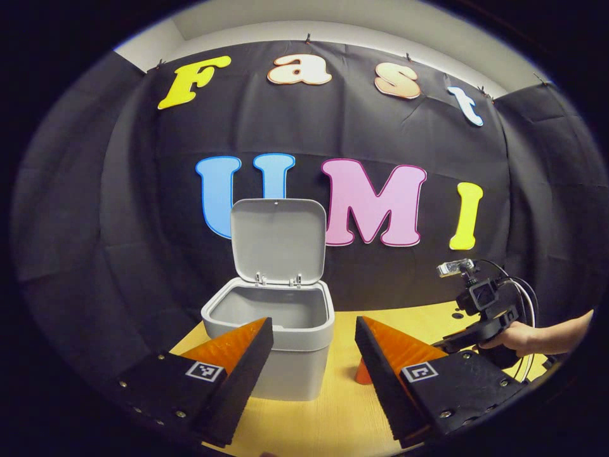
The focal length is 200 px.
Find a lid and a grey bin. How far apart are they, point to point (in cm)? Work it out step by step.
Lid: at (278, 224), depth ≈ 40.2 cm
Grey bin: at (278, 289), depth ≈ 42.6 cm
Offset across the image ≈ 16.1 cm
Depth offset = 42.6 − 40.2 = 2.4 cm
Total distance = √(offset across the image² + depth offset²) = √(16.1² + 2.4²) = 16.3 cm
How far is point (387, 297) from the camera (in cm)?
73.2
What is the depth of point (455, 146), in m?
0.57
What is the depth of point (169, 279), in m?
0.69
